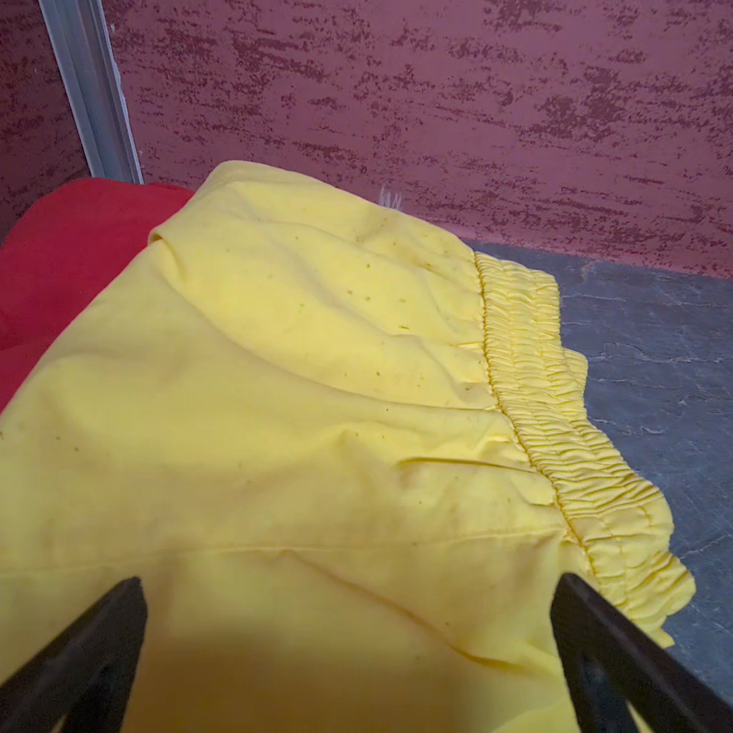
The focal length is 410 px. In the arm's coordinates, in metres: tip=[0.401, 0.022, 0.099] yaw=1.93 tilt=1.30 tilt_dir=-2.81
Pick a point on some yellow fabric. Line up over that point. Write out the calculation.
Yellow fabric: at (297, 433)
Where the gripper would land: (334, 644)
Offset right in the picture ~ -0.016 m
Offset up in the picture ~ 0.067 m
Picture right, in the arm's axes = (cos(yaw), sin(yaw)) = (cos(1.93), sin(1.93)) = (-0.352, 0.936)
Picture up, in the arm's axes = (-sin(yaw), cos(yaw)) = (-0.936, -0.352)
Move = offset right * picture right + offset up * picture up = -0.016 * (-0.352, 0.936) + 0.067 * (-0.936, -0.352) = (-0.057, -0.039) m
Goal = tip + move = (0.401, 0.022) + (-0.057, -0.039) = (0.344, -0.017) m
Length of the move = sqrt((-0.057)**2 + (-0.039)**2) = 0.069 m
Lined up to begin with (within 0.02 m)? 0.069 >= 0.02, so no
